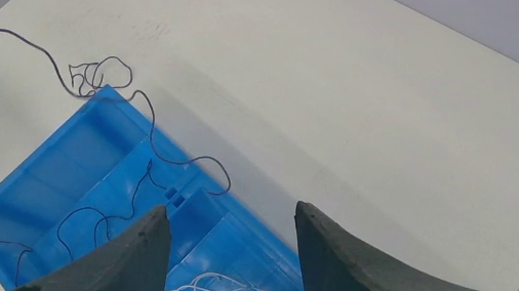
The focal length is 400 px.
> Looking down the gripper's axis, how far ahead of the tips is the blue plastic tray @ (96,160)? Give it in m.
Around 0.228 meters to go.
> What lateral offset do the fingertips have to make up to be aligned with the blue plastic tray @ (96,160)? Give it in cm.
Around 16.6 centimeters to the left.
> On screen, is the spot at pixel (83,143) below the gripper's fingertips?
No.
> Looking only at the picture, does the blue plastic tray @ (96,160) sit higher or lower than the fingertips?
The blue plastic tray @ (96,160) is higher in the picture.
